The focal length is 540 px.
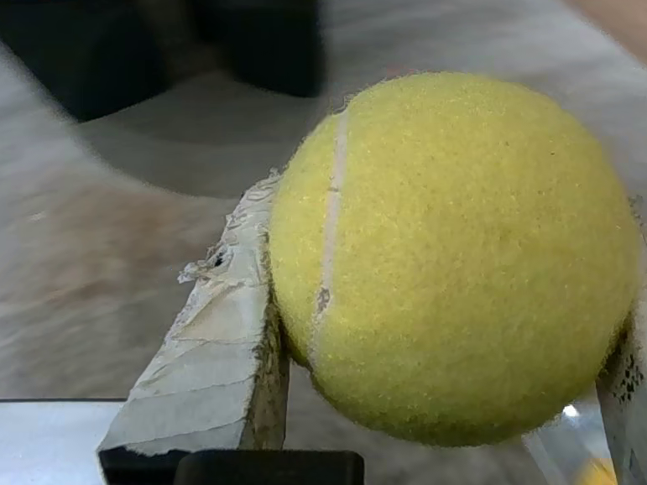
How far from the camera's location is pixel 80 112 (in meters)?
1.241

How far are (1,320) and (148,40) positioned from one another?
623 millimetres

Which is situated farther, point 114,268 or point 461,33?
point 461,33

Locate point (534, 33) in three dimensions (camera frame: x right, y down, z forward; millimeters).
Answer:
(502, -498, 1226)

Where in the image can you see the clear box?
(566, 451)

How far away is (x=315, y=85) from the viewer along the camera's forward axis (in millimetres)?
1159

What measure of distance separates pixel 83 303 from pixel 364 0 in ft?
3.337

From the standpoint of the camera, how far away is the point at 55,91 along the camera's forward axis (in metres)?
1.191

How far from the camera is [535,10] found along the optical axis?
1285 millimetres

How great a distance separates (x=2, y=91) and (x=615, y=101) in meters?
1.399

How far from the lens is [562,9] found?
50.07 inches

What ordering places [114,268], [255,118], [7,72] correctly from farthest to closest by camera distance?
1. [7,72]
2. [255,118]
3. [114,268]

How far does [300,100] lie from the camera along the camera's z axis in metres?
1.187

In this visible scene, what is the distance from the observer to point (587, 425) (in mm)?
676

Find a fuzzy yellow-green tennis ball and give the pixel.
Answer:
(455, 256)

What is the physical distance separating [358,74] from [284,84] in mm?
170

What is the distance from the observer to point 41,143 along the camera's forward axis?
48.07 inches

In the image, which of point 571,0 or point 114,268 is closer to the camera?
point 114,268

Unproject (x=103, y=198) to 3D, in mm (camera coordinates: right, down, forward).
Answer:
(-411, -84, 1079)
